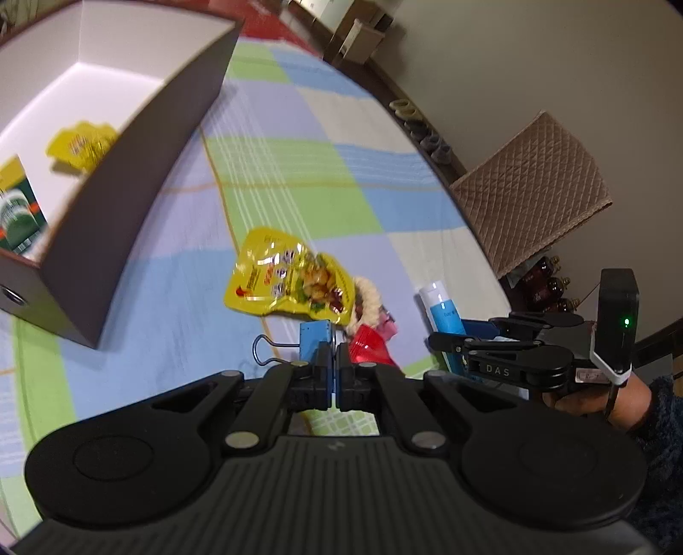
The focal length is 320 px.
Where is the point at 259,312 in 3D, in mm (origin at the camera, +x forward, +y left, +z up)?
(243, 59, -33)

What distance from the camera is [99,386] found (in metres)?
0.16

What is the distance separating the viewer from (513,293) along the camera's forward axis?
184.5cm

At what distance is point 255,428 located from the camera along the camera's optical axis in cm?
6.3

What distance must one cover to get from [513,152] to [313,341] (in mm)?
1175

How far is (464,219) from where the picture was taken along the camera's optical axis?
1.575 ft

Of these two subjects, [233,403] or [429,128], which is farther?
[429,128]

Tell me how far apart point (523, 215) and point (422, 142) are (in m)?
1.37

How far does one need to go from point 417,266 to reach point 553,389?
0.21m

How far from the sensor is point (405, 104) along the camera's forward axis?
2.35 metres

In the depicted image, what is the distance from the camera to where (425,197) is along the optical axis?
0.44 meters

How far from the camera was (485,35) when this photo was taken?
1667mm

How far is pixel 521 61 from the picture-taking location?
154.7 cm

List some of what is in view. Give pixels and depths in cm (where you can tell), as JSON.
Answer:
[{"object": "checked cloth", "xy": [299, 187], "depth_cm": 33.4}, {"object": "small blue metal binder clip", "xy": [315, 341]}]

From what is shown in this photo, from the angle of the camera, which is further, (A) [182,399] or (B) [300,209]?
(B) [300,209]

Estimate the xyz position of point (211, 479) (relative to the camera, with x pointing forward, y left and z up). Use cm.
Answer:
(4.7, 2.3, -3.9)

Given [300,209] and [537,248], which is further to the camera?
[537,248]

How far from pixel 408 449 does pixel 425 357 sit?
26.1 centimetres
